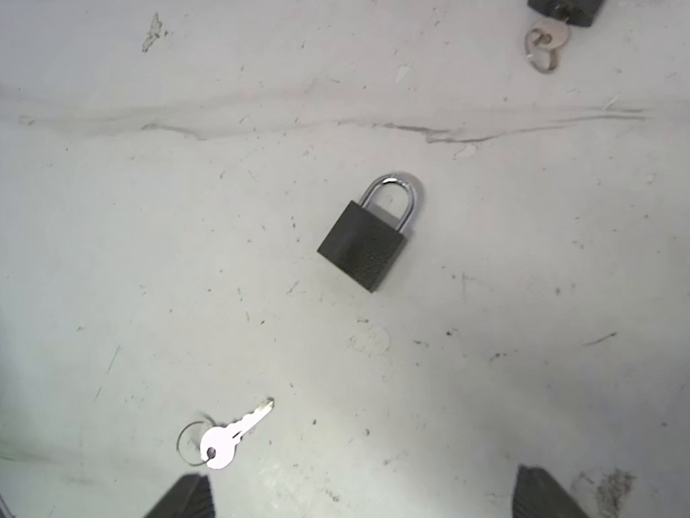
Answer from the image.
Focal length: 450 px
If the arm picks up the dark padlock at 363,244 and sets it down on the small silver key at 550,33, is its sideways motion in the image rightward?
yes
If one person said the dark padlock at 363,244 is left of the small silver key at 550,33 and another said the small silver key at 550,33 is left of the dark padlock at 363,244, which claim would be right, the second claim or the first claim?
the first claim
